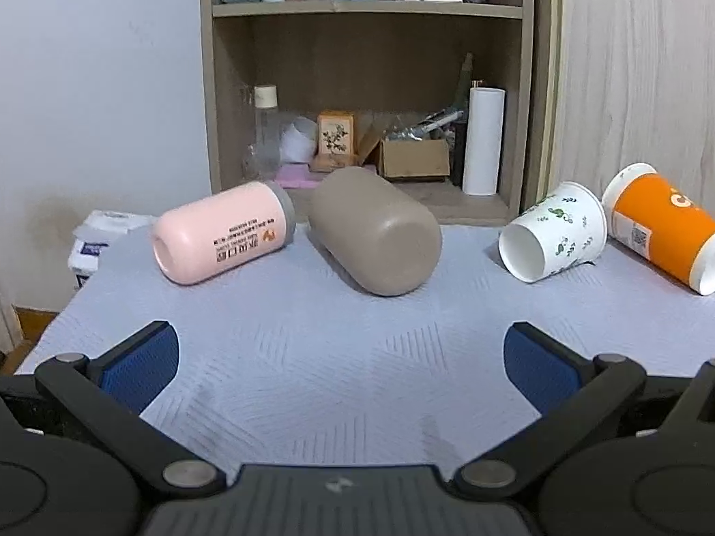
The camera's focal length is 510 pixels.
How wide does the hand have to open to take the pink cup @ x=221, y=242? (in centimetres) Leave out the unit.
6.0

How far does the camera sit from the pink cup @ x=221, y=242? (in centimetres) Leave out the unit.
38.0

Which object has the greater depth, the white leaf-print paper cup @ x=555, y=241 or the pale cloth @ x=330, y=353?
white leaf-print paper cup

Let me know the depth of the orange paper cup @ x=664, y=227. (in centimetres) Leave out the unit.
38.5

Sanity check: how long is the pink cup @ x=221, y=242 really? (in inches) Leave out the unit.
4.7

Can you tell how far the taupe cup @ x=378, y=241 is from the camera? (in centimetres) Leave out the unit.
35.1

